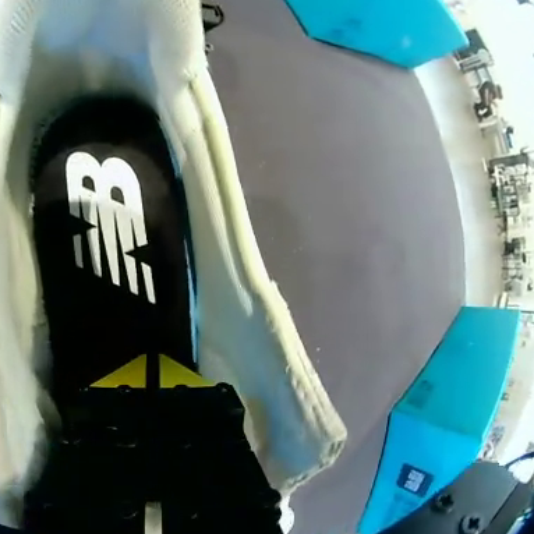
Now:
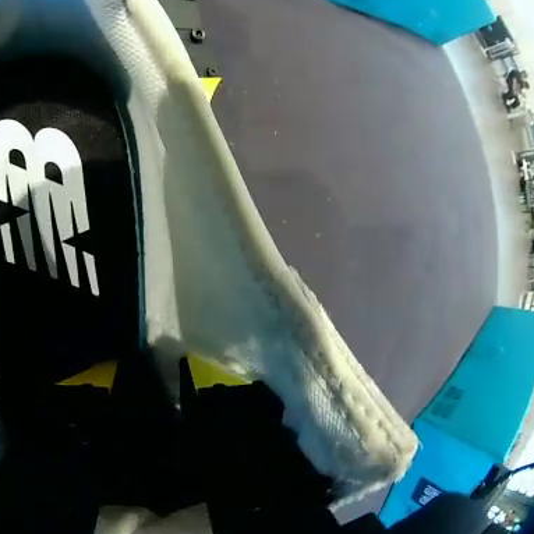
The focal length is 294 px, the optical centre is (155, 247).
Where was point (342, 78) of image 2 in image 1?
[318, 112]
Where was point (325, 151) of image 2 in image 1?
[301, 180]
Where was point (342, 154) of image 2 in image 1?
[315, 181]
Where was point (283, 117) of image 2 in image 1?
[266, 151]
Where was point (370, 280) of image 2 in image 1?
[339, 291]
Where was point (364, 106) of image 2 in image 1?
[337, 137]
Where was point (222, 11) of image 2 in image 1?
[217, 50]
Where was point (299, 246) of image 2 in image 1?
[277, 262]
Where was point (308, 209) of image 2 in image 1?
[286, 231]
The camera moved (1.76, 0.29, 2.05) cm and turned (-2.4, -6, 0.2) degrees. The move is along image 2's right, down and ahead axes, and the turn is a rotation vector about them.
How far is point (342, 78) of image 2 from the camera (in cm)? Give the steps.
Match in image 1: (318, 112)
Lens distortion: too large to triangulate
Estimated depth ~ 14.8 cm
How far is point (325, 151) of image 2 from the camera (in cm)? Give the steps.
Match in image 1: (301, 180)
Lens distortion: too large to triangulate
Estimated depth ~ 14.4 cm
